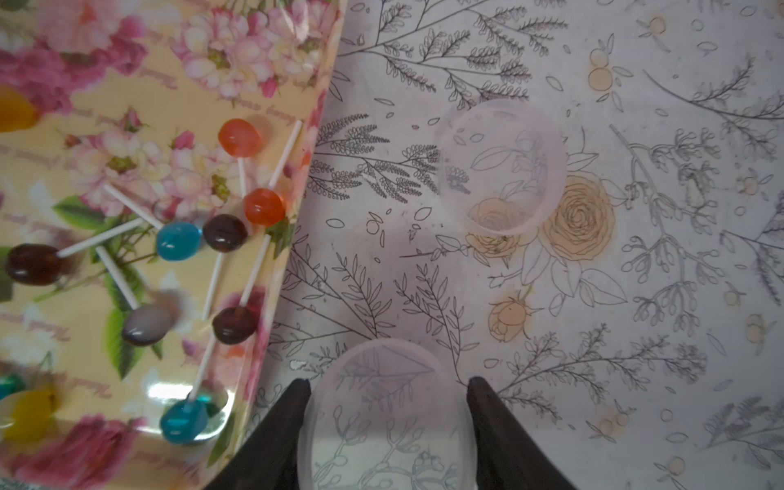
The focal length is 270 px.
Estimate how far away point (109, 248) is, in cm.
11.0
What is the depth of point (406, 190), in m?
0.126
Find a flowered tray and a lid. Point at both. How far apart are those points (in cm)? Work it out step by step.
Flowered tray: pixel (134, 75), depth ≈ 11.3 cm
Lid: pixel (502, 154), depth ≈ 13.0 cm
Difference across the image ≈ 16.1 cm
Depth difference = 13.0 − 11.3 = 1.7 cm
Total distance = √(difference across the image² + depth difference²) = √(16.1² + 1.7²) = 16.2 cm
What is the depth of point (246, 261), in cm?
11.4
